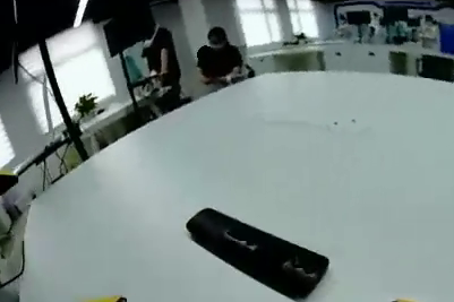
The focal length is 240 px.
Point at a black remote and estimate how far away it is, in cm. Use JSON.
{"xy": [274, 261], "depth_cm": 18.2}
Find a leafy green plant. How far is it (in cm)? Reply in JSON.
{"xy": [86, 105], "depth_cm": 207.7}
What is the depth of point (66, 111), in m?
0.68
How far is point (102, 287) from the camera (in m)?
0.21
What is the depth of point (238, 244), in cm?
20.7
